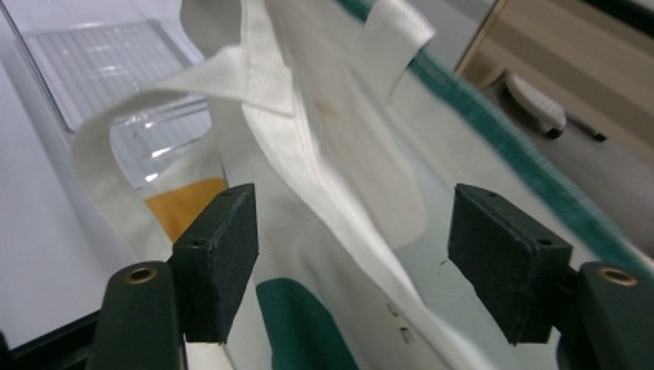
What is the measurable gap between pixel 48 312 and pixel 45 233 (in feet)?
0.196

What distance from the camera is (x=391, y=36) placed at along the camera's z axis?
0.127 m

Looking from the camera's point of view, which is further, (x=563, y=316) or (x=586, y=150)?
(x=586, y=150)

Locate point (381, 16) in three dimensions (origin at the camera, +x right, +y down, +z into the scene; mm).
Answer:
(20, -61, 122)

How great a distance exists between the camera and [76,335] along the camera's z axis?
0.681ft

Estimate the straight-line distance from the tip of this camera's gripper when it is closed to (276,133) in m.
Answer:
0.042

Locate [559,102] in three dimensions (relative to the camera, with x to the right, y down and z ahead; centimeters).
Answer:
(86.8, -30.6, 124.0)

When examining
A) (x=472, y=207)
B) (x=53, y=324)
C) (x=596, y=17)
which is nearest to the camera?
(x=472, y=207)

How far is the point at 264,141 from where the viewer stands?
121 millimetres

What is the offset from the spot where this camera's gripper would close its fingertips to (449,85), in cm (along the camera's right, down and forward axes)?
(3.6, -4.3, 1.0)

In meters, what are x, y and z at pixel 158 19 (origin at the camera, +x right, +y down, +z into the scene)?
(-0.222, -0.218, 0.439)

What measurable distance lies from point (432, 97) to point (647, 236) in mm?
1811

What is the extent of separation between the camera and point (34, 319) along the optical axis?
8.15 inches

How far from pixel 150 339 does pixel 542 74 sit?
152.3cm

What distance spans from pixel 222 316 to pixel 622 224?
5.969ft

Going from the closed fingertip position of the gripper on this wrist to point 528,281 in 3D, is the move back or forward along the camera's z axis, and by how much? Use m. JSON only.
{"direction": "back", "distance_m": 0.042}

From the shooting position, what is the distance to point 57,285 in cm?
22.1

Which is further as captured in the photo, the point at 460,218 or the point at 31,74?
the point at 31,74

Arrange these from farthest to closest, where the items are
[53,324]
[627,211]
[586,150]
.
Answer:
[586,150], [627,211], [53,324]

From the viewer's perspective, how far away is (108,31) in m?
0.398

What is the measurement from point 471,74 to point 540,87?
359 mm

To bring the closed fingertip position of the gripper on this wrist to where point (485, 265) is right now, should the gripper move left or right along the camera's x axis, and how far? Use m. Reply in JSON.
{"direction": "right", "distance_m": 0.032}

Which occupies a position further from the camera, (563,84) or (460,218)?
(563,84)

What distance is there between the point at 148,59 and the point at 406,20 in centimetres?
36.7

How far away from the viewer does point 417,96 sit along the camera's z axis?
0.126 meters

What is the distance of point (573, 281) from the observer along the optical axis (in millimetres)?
69

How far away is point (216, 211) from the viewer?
8.3cm
